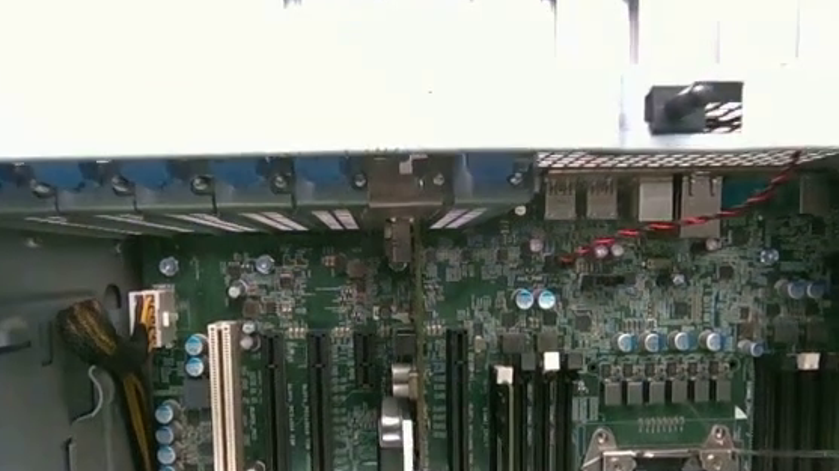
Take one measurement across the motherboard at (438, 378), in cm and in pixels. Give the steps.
True size ≈ 27.4 cm
Opposite edges: (153, 377), (753, 381)
Size in pixels = √((753 - 153)² + (381 - 377)²) = 600 px
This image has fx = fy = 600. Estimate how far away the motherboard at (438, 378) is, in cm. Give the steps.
Distance from the camera = focal length · true size / size in pixels = 600 · 27.4 / 600 = 27.4 cm
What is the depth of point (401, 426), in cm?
19.7
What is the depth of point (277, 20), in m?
0.271
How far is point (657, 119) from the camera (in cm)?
11.4
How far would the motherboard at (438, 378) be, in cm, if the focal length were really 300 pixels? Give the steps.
Distance from the camera = focal length · true size / size in pixels = 300 · 27.4 / 600 = 13.7 cm
